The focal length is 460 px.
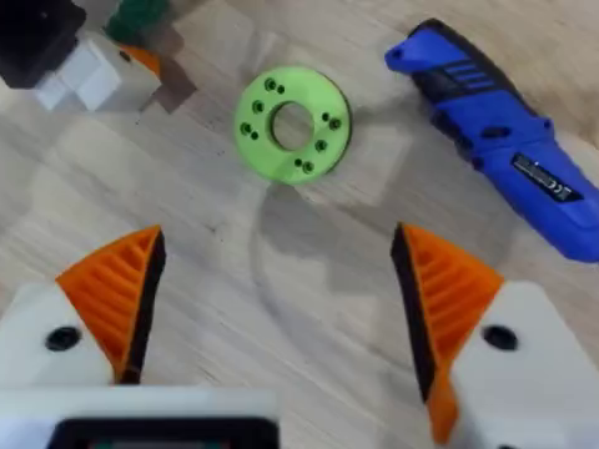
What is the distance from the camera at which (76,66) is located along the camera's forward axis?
0.275 metres

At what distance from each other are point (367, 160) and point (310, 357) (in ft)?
0.593

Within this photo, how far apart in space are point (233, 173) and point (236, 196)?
0.76 inches

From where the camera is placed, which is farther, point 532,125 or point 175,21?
point 175,21

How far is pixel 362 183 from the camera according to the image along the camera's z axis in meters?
0.370

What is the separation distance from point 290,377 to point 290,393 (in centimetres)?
1.7

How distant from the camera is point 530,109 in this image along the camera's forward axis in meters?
0.321

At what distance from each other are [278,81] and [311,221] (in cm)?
11.6

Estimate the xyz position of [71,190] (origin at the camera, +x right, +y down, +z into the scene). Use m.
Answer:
(-0.210, -0.032, 0.408)

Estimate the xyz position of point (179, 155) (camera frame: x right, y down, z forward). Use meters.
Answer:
(-0.104, -0.060, 0.386)

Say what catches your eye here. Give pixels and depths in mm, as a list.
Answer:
- screwdriver [508, 139]: 312 mm

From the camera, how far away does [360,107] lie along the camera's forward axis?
14.11 inches

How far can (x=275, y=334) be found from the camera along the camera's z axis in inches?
16.15

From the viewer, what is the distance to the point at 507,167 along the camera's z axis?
317 mm

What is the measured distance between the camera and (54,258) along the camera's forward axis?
426 millimetres

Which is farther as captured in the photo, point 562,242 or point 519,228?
point 519,228

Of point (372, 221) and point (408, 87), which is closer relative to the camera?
point (408, 87)

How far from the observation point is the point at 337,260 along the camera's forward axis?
387 mm
